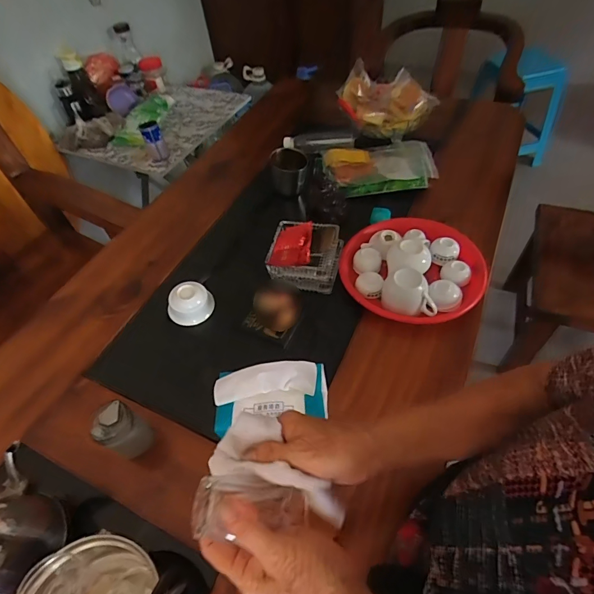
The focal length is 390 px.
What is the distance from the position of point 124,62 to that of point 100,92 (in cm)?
26.9

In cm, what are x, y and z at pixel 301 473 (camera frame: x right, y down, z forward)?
(0.4, 14.1, 30.9)

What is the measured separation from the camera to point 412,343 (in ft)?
2.114

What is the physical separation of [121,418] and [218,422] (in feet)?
0.416

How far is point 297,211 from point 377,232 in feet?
0.762

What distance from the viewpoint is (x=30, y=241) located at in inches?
54.52

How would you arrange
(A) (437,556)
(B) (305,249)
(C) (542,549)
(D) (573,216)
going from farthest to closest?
(D) (573,216)
(B) (305,249)
(A) (437,556)
(C) (542,549)

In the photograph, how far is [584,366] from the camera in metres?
0.298

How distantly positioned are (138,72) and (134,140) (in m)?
0.407

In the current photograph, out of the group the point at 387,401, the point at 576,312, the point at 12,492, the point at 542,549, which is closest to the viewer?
the point at 542,549

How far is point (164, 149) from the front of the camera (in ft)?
4.292

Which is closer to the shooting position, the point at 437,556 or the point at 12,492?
the point at 437,556

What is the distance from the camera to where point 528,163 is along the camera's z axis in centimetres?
203.3

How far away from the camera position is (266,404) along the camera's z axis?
0.533 m

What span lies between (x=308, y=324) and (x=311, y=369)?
140 mm

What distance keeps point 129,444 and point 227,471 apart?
0.268 m

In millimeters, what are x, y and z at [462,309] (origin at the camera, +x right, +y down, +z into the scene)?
(279, 20, 649)

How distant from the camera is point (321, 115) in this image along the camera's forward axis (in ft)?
3.051

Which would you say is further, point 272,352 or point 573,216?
point 573,216

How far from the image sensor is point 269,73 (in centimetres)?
202.1

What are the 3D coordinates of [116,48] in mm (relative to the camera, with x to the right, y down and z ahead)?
(-739, -1019, 1578)

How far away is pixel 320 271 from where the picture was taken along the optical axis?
68.1 cm

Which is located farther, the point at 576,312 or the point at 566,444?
the point at 576,312
